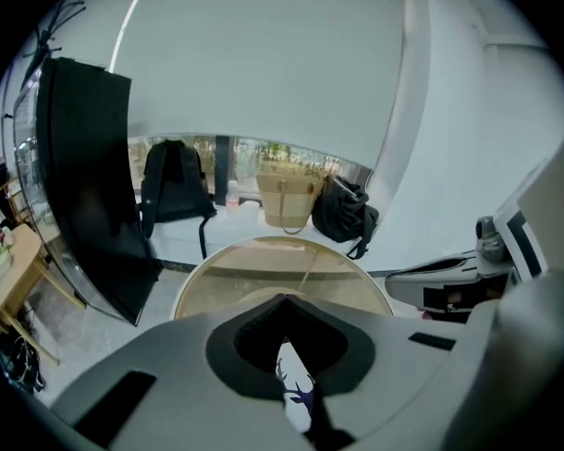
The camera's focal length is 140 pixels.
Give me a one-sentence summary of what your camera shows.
The camera looks past grey and black gripper parts toward a round, pale brown surface and a white window ledge with several bags on it.
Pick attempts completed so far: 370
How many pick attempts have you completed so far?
370 pick attempts.
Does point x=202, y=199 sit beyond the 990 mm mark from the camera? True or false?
False.
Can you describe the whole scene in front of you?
I see a room with a white ledge below a large pale blind, and a black backpack, a tan bag, a small bottle and a dark bag sit along it. A round, pale brown tabletop or disc is in front of the ledge, with a tall black panel and part of a wooden table to the left. Grey and black gripper parts fill the bottom of the view, and more grey and black equipment is on the right.
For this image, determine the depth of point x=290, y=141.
I'd estimate 610 mm.
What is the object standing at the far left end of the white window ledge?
It is a black backpack.
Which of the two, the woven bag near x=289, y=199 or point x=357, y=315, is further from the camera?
I'd go with the woven bag near x=289, y=199.
